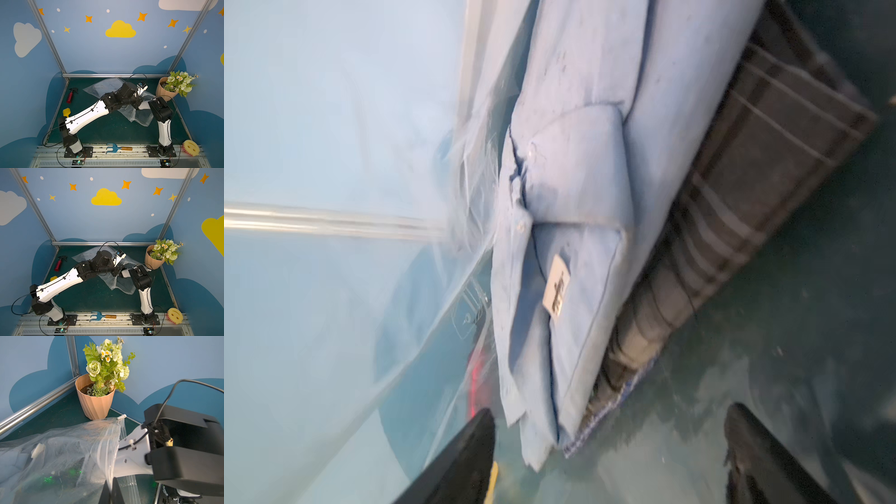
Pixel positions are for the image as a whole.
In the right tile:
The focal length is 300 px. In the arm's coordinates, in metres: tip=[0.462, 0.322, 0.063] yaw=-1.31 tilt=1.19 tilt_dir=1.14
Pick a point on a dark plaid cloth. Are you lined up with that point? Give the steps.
Dark plaid cloth: pixel (752, 187)
Going straight down, the gripper lands at: (713, 419)
Gap right in the picture ~ 0.036 m
Gap up in the picture ~ 0.070 m
Picture right, in the arm's axes = (cos(yaw), sin(yaw)) = (cos(-1.31), sin(-1.31)) = (0.258, -0.966)
Picture up, in the arm's axes = (-sin(yaw), cos(yaw)) = (0.966, 0.258)
Move = gap right * picture right + gap up * picture up = 0.036 * (0.258, -0.966) + 0.070 * (0.966, 0.258) = (0.077, -0.017) m
Target = tip + move = (0.462, 0.322) + (0.077, -0.017) = (0.539, 0.305) m
Length of the move = sqrt(0.077**2 + (-0.017)**2) = 0.079 m
Lined up (within 0.02 m)? 0.079 >= 0.02, so no
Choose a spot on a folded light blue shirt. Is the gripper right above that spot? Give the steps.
Folded light blue shirt: pixel (575, 234)
Going straight down, the gripper lands at: (713, 419)
Gap right in the picture ~ -0.029 m
Gap up in the picture ~ 0.068 m
Picture right, in the arm's axes = (cos(yaw), sin(yaw)) = (cos(-1.31), sin(-1.31)) = (0.258, -0.966)
Picture up, in the arm's axes = (-sin(yaw), cos(yaw)) = (0.966, 0.258)
Move = gap right * picture right + gap up * picture up = -0.029 * (0.258, -0.966) + 0.068 * (0.966, 0.258) = (0.058, 0.046) m
Target = tip + move = (0.462, 0.322) + (0.058, 0.046) = (0.520, 0.368) m
Length of the move = sqrt(0.058**2 + 0.046**2) = 0.074 m
Lined up (within 0.02 m)? 0.074 >= 0.02, so no
